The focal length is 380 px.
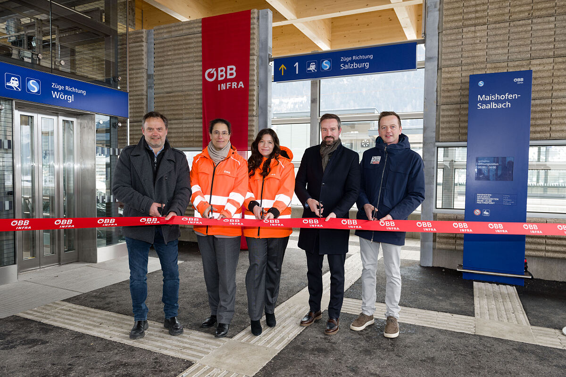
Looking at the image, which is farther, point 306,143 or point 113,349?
point 306,143

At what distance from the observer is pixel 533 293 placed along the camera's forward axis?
4.58m

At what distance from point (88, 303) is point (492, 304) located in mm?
4359

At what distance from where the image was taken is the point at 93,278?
16.3 feet

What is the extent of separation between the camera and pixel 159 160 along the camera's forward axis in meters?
3.18

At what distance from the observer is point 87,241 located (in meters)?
5.99

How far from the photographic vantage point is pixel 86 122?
5996mm

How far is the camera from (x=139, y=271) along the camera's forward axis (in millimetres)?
3139

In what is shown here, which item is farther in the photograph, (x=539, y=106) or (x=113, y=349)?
(x=539, y=106)

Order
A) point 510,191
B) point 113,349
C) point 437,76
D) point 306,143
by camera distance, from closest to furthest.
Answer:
point 113,349 < point 510,191 < point 437,76 < point 306,143

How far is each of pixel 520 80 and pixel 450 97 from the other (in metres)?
0.96

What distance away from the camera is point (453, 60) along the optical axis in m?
5.57

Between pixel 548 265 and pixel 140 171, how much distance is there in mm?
5376

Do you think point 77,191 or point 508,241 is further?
point 77,191

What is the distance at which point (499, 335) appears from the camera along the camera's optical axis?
3.28 metres

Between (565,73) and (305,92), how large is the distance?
4821mm

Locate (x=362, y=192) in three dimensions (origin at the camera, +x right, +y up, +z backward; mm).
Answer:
(711, -36, -3385)

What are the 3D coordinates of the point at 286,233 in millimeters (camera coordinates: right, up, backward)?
(30, -378, -3160)

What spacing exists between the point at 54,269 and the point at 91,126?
7.38ft

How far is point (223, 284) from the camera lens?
10.2ft

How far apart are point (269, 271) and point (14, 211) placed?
3874 millimetres

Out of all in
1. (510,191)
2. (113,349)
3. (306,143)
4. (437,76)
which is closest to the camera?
(113,349)

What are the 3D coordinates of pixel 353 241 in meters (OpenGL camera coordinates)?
(1.50, -1.13, -7.99)
